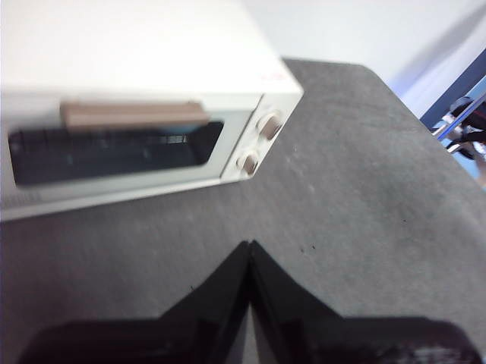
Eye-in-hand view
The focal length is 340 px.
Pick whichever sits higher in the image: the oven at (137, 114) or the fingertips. the oven at (137, 114)
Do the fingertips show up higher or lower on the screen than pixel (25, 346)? higher
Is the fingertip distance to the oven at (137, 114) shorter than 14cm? no
